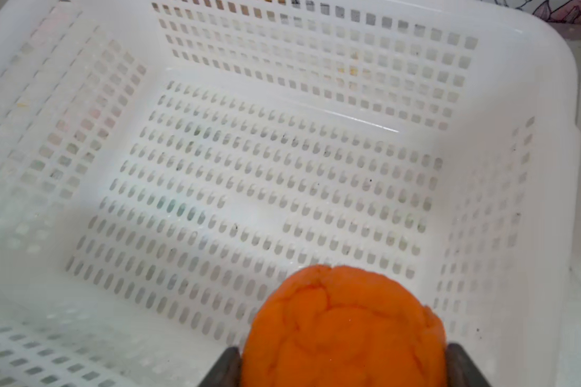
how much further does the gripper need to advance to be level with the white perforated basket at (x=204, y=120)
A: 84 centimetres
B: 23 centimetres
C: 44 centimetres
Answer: B
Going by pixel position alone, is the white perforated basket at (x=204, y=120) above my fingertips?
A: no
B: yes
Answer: B
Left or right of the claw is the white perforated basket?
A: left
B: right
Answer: A
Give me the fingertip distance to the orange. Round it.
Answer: 2 centimetres
